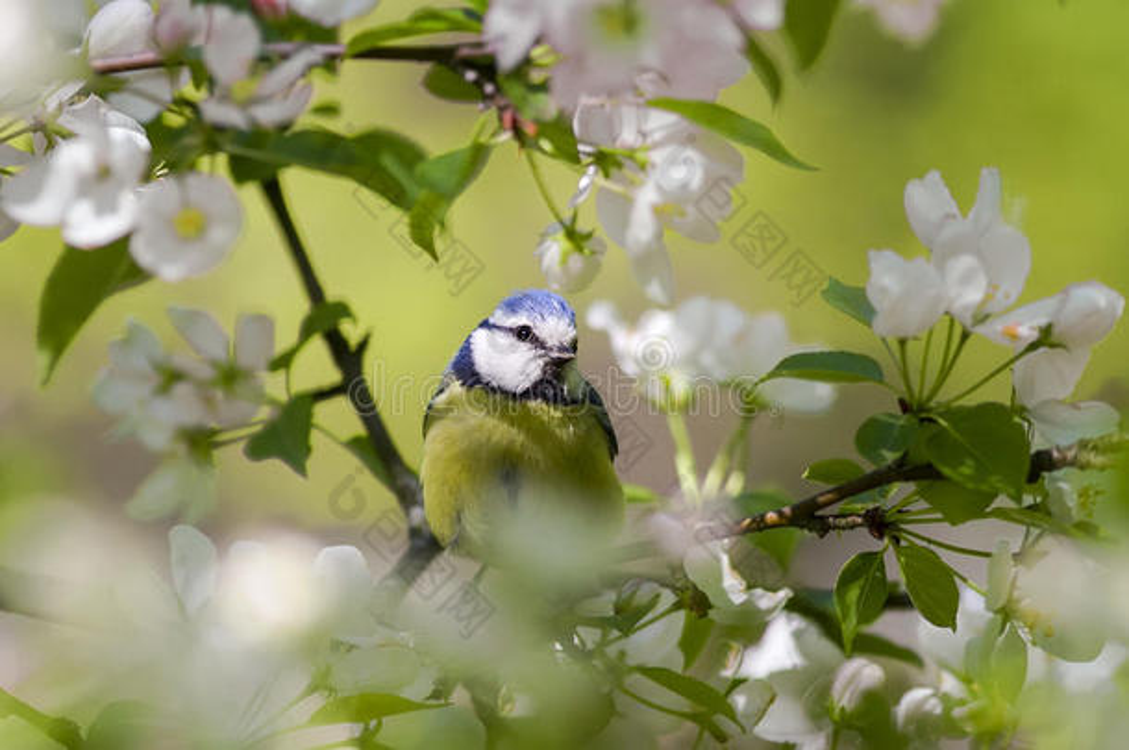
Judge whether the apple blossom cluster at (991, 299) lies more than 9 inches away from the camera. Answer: Yes
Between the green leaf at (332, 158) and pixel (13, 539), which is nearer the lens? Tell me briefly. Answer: Closer: the green leaf at (332, 158)
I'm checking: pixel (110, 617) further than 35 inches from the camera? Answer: No
